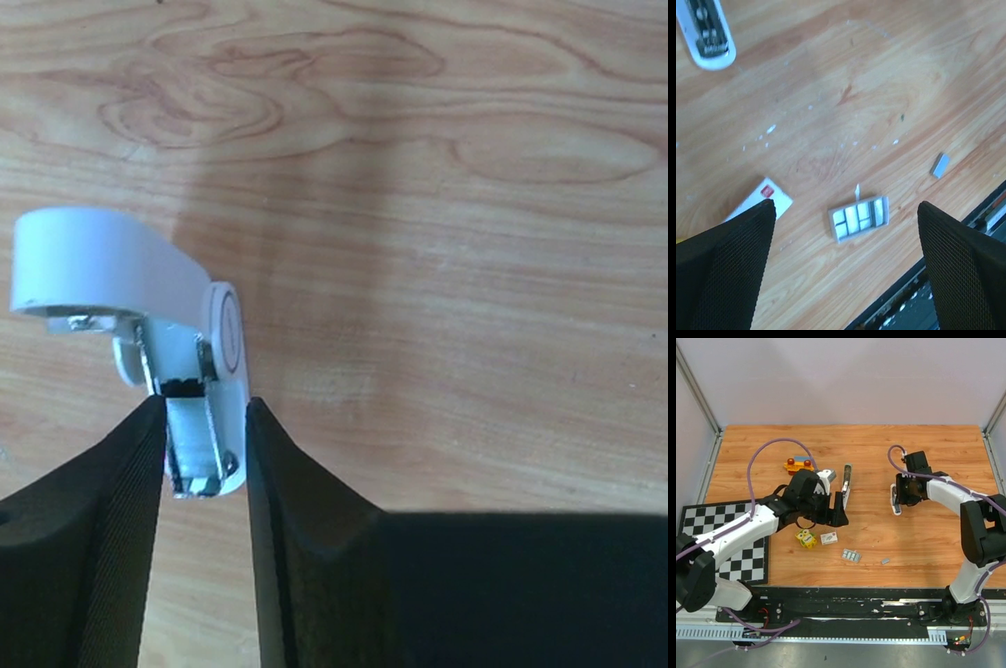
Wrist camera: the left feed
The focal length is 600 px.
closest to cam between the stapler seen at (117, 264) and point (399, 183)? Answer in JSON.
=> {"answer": "stapler seen at (117, 264)"}
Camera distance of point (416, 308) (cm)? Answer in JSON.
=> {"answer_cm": 16.1}
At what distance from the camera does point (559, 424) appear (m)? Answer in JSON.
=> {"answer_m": 0.172}
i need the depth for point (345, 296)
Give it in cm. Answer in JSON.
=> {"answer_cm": 16.0}
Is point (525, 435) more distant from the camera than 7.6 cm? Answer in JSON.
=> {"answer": true}
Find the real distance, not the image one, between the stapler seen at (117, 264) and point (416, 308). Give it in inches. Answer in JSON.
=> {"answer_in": 3.5}
